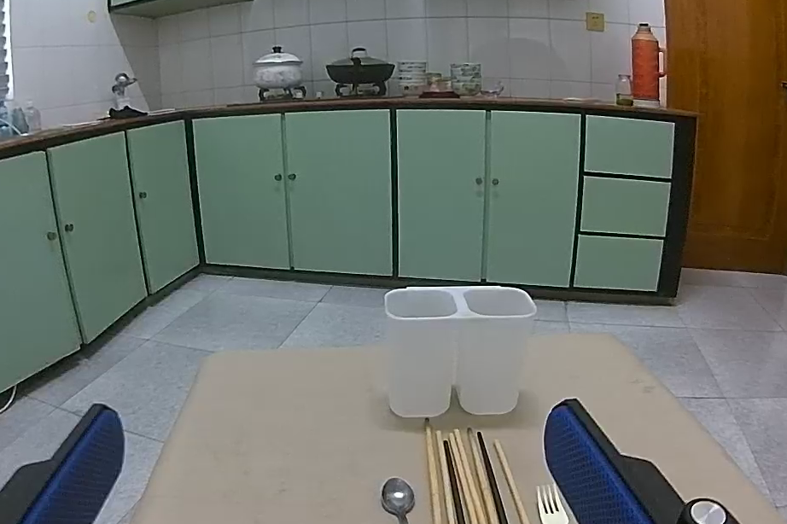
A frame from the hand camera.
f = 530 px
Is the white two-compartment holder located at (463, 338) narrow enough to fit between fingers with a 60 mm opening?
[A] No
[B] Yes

A

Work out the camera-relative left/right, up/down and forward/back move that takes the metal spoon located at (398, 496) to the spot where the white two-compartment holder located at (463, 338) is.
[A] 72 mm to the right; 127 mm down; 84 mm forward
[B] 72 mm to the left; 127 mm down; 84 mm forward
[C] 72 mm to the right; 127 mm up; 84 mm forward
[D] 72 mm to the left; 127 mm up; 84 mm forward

C

